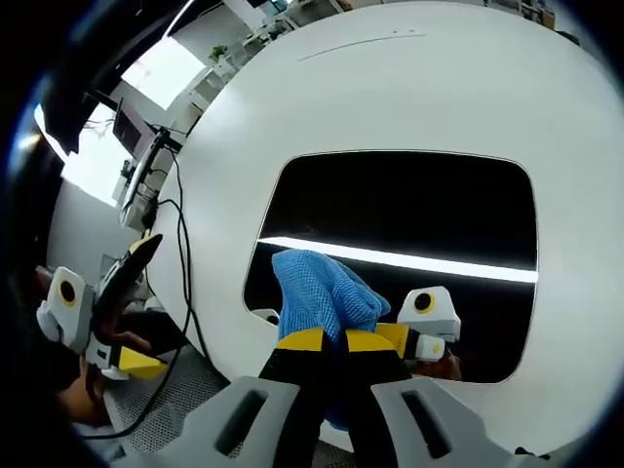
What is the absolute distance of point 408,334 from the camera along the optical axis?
0.347ft

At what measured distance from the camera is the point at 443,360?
9.3 cm

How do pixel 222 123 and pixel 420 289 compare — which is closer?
pixel 420 289

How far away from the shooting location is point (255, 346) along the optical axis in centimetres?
16.4

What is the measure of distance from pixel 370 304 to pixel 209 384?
213mm

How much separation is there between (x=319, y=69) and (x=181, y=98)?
460.5 centimetres

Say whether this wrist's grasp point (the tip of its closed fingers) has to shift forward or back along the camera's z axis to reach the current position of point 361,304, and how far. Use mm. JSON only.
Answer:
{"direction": "back", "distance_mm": 22}

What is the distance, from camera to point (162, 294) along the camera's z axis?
289 millimetres

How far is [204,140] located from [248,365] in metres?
0.493

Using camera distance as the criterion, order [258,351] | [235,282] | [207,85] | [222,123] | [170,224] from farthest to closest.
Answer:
[207,85] → [222,123] → [170,224] → [235,282] → [258,351]

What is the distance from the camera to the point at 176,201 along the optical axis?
1.197 feet

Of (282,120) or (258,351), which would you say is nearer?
(258,351)

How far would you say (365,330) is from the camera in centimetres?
10.5

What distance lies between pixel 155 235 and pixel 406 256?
27.2 centimetres

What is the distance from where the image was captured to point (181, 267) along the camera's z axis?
0.883 ft

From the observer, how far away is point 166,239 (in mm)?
339

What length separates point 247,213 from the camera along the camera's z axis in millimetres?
221

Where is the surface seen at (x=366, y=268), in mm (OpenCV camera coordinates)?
(29, 21, 136)

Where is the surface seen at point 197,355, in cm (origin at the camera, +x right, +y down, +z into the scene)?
(-16.2, 15.2, 19.7)

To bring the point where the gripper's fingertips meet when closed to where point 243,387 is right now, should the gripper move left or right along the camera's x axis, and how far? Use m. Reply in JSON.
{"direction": "left", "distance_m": 0.038}

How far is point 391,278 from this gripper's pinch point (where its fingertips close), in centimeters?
4.4

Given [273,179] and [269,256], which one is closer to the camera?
[269,256]

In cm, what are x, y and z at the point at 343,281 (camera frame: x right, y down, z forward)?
(1.2, 2.5, 11.6)

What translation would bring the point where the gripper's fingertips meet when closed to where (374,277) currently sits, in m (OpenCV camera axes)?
(0.023, -0.029, 0.004)

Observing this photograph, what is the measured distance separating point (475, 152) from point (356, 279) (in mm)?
140

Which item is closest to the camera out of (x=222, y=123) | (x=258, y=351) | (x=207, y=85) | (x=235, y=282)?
(x=258, y=351)

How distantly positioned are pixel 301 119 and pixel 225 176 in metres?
0.141
